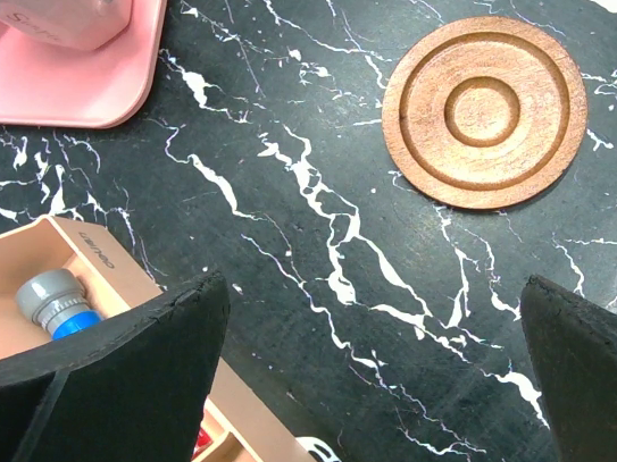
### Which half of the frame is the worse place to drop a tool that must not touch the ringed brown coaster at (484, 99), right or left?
right

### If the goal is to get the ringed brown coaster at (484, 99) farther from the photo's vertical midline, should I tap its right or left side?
left

